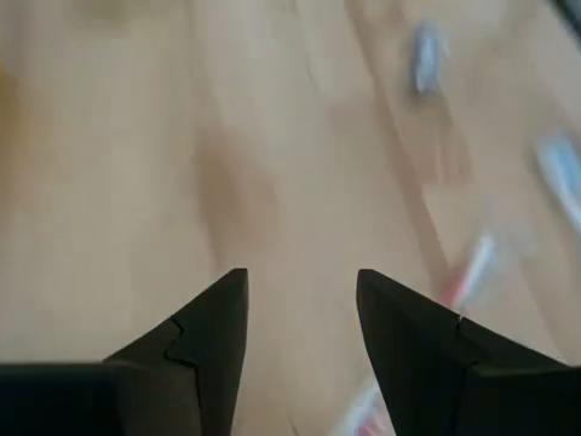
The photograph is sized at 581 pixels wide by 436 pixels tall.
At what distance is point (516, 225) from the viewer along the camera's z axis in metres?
0.259

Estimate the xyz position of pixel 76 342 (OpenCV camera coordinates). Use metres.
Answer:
(-0.107, 0.062, 0.189)

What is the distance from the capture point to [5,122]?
23.9cm

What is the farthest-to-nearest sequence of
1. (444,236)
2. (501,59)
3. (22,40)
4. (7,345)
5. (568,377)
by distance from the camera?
(501,59) > (22,40) > (444,236) > (7,345) > (568,377)

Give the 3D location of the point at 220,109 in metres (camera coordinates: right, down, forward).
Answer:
(-0.048, -0.074, 0.267)

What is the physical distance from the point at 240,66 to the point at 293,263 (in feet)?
0.512

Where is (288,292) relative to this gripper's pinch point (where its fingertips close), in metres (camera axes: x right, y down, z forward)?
(-0.005, 0.021, 0.107)

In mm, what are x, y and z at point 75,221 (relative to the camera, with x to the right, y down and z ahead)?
(-123, 2, 217)

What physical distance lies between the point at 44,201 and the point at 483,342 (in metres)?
0.235

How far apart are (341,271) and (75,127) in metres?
0.191

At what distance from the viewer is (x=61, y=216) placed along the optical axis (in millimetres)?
217

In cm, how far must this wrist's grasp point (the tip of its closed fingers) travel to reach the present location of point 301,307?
10.9

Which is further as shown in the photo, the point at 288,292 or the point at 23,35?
the point at 23,35

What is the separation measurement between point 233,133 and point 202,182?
0.139 ft

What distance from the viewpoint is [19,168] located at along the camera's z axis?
0.743ft

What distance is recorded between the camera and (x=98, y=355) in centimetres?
18.8

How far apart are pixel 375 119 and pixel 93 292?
0.213 metres

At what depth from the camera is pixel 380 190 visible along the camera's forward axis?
0.256 meters

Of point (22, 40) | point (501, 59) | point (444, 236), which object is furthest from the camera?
point (501, 59)

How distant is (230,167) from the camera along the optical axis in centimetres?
24.8

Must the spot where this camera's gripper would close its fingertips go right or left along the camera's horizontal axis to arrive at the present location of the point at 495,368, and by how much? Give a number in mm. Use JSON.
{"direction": "right", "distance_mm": 25}

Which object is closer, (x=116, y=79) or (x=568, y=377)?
(x=568, y=377)

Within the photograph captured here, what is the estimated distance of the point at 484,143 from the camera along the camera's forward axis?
0.940 ft

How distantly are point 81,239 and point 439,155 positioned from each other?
0.235 m

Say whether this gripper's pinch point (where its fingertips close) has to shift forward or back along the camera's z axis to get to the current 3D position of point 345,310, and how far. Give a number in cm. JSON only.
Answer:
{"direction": "forward", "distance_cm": 10.7}

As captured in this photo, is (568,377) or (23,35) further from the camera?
(23,35)

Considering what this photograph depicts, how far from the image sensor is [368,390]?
19.8 cm
